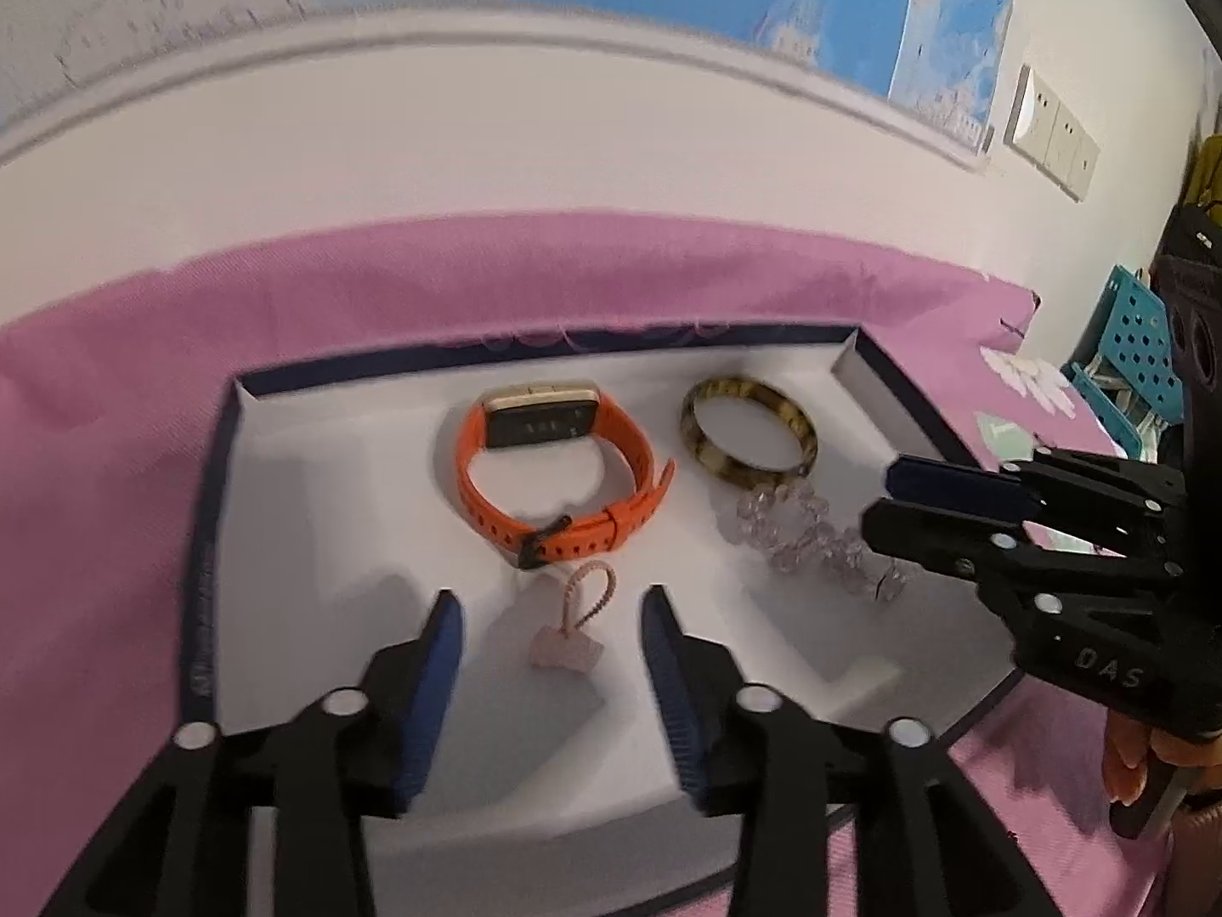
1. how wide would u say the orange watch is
67 millimeters.
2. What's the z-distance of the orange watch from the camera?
180 millimeters.
